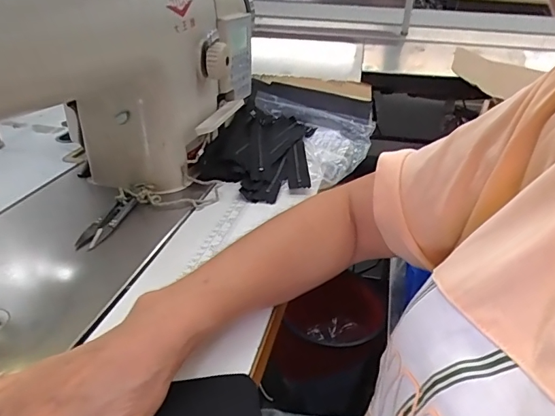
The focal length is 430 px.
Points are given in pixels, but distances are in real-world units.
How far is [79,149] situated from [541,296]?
53.6 cm

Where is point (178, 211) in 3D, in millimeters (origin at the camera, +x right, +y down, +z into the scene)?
(-107, 4, 471)

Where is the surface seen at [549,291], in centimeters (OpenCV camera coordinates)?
(11.2, 3.4, 17.8)

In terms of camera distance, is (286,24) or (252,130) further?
(286,24)

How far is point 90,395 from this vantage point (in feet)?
0.745

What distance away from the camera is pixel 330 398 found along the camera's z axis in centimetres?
103.9

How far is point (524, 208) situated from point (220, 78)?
40.2 centimetres

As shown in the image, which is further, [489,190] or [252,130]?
[252,130]

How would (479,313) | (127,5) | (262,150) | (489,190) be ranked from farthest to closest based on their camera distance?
(262,150), (127,5), (489,190), (479,313)

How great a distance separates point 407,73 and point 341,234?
0.787 meters

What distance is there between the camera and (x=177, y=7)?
0.447m

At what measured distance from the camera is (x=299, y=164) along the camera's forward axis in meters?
0.554

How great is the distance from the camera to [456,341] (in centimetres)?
19.8

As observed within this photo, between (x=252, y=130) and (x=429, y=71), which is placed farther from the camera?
(x=429, y=71)

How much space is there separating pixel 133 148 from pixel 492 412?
0.427 m

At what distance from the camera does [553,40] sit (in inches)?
42.28

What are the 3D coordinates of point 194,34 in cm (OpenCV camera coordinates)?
(-9.3, -19.5, 48.6)

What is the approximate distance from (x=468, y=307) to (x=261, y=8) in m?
1.091

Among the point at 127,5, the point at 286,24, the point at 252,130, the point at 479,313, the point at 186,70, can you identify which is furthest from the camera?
the point at 286,24

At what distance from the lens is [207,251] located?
404 millimetres

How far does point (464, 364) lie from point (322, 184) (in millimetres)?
355

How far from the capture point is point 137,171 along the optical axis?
0.511 m

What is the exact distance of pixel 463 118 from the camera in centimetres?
261.1
